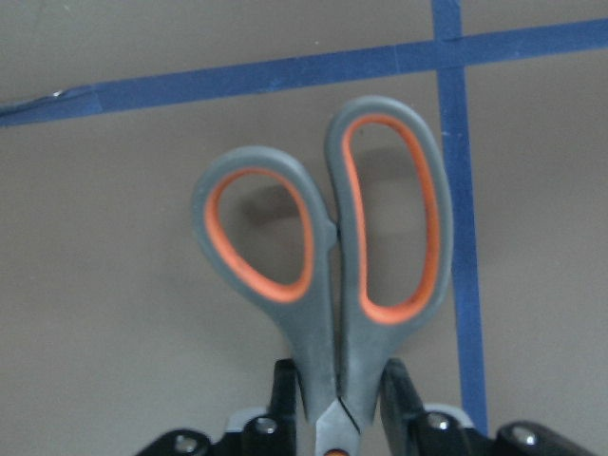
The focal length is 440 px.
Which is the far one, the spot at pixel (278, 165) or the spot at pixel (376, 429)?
The spot at pixel (376, 429)

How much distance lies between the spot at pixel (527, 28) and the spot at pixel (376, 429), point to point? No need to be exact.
16 cm

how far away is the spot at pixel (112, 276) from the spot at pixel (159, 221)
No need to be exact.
3 cm

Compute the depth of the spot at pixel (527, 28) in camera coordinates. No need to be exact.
16 cm

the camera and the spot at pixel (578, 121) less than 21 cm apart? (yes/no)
Yes

